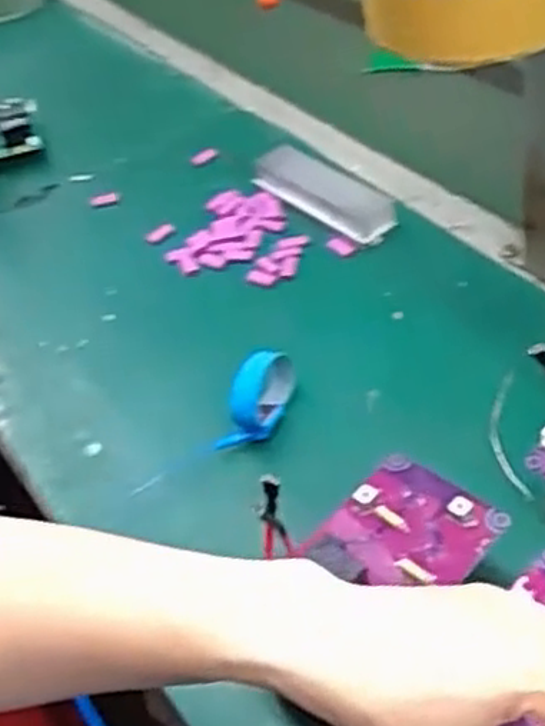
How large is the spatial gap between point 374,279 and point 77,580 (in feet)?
1.526

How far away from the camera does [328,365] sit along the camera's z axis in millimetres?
701

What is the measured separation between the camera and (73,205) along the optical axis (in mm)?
915

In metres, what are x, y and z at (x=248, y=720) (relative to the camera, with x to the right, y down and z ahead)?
(-0.011, 0.184, 0.511)

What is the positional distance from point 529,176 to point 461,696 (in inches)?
18.54

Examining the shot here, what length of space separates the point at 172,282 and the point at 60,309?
0.093 meters

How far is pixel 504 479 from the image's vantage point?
617 millimetres

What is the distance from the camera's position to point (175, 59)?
1099mm

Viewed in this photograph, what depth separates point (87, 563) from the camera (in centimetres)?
34.9

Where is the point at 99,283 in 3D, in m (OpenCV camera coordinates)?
(-0.145, -0.069, 0.813)

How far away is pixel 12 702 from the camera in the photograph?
14.16 inches

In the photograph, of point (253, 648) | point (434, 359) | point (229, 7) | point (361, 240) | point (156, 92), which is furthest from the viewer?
point (229, 7)

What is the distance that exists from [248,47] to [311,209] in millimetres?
555

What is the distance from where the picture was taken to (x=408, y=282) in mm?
749

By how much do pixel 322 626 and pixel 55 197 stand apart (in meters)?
0.699

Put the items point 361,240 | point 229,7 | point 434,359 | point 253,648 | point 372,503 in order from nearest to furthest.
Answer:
point 253,648, point 372,503, point 434,359, point 361,240, point 229,7

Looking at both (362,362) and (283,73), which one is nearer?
(362,362)

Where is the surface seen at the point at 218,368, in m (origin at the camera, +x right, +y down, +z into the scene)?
(-0.040, 0.002, 0.721)

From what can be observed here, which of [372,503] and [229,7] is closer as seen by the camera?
[372,503]

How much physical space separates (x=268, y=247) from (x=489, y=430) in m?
0.277

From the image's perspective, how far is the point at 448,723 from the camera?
0.980ft

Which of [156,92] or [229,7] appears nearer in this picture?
[156,92]

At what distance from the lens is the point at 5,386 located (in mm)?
752
